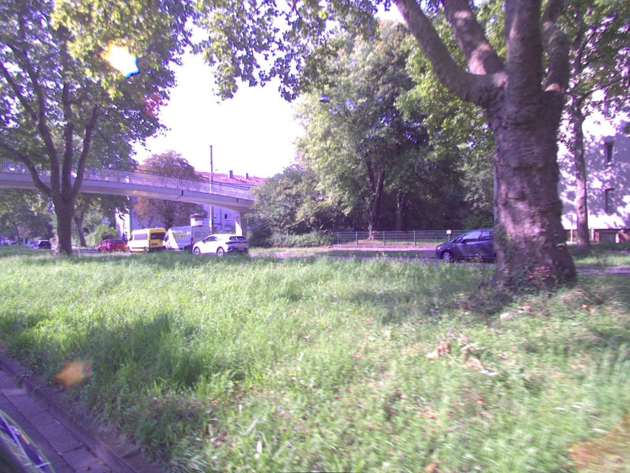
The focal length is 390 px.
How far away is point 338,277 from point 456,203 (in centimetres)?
4289

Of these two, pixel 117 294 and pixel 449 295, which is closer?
pixel 449 295

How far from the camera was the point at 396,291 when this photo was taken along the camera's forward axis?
6302 mm

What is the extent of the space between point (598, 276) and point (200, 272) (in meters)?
8.72

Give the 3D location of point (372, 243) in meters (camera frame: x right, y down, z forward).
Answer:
(4.55, 0.54, 30.97)

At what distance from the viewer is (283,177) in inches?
1513

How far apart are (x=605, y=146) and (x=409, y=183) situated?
12.5 metres

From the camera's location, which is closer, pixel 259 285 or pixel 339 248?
pixel 259 285

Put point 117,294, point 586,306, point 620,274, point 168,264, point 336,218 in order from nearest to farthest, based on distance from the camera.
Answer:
point 586,306, point 620,274, point 117,294, point 168,264, point 336,218

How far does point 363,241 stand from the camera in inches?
1422

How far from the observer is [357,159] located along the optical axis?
27.7 m

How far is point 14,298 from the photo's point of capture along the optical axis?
7.50 m

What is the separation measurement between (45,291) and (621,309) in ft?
29.6

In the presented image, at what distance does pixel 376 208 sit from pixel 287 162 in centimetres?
1463

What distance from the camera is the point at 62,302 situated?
720cm

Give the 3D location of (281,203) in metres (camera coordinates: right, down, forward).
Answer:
(-3.22, -3.04, 37.63)

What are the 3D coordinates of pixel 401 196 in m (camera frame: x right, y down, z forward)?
(6.78, -3.01, 30.51)

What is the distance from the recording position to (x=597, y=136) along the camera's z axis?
942 inches

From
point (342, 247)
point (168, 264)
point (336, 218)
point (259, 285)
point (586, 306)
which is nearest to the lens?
point (586, 306)

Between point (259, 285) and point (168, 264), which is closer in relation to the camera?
point (259, 285)

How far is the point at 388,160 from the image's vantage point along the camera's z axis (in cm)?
2999

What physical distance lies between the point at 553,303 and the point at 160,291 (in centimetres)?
635

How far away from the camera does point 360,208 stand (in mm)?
31058
